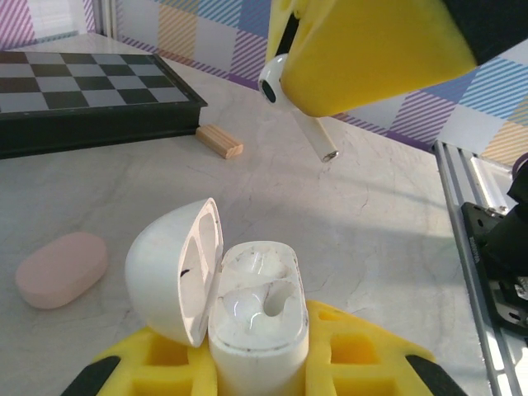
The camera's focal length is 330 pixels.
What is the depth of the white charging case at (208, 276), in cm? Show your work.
Actual size: about 4.0 cm
Opposite edges: (153, 224), (303, 365)
Size in pixels = sqrt((303 - 153)^2 + (365 - 224)^2) = 206 px
Depth = focal length * actual size / size in pixels = 330 * 4.0 / 206 = 6.4 cm
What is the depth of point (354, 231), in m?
0.361
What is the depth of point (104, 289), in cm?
24.3
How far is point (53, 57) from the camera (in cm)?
42.7
